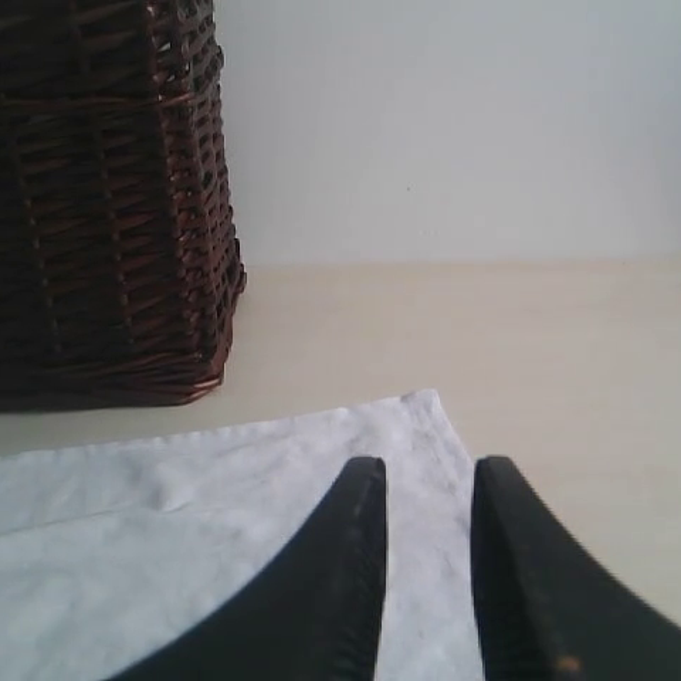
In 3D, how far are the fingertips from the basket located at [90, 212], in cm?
roughly 36.3 cm
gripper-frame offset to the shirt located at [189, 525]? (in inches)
left by 4.9 in, then down by 6.6 in, then forward by 8.4 in
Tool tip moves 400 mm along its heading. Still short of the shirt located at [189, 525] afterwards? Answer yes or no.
no
